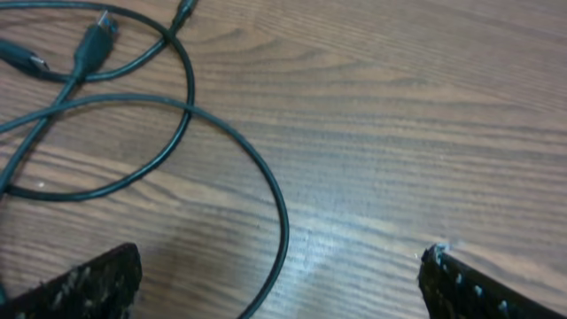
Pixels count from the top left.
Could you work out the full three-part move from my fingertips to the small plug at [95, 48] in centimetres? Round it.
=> 12 to the left, 6 up, 12 forward
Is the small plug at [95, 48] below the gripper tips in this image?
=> no
